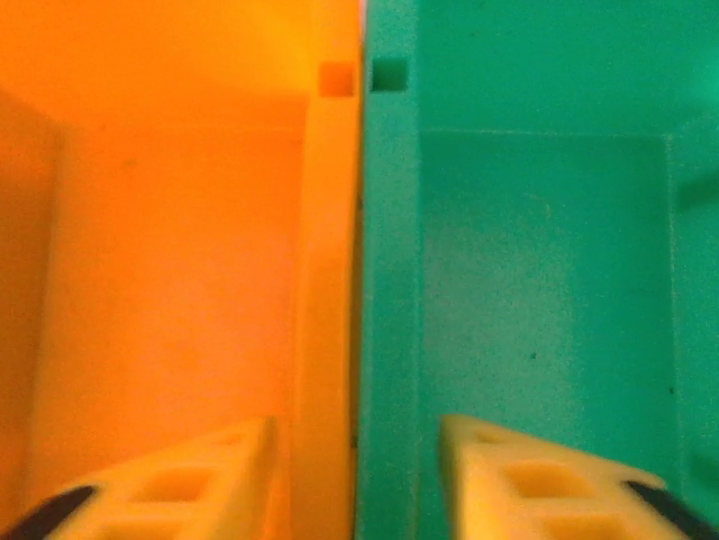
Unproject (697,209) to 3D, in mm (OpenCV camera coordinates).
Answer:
(115, -21, 146)

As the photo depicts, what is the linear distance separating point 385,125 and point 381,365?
0.139 feet

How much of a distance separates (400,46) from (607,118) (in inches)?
4.02

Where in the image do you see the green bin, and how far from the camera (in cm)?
(539, 271), 15.3 cm

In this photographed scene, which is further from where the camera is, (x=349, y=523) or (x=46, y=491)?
(x=46, y=491)

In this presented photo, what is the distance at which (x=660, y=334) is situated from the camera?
149mm

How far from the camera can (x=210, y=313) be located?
5.94 inches

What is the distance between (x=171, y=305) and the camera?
151 millimetres

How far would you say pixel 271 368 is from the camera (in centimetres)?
14.9

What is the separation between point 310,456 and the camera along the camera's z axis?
0.241 feet

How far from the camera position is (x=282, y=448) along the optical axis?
145 millimetres

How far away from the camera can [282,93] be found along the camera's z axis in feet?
0.455

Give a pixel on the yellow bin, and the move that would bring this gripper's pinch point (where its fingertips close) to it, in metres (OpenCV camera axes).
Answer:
(169, 246), offset (-0.065, -0.044, 0.060)

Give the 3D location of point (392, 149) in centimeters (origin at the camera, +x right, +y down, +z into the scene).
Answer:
(0.7, -2.2, 7.9)

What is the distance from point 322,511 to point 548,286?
0.114 metres

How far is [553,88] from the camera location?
0.132m

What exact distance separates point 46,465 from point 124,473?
10.6cm

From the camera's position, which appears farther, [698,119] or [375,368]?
[698,119]

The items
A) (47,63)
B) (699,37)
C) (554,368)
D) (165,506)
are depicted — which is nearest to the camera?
(165,506)
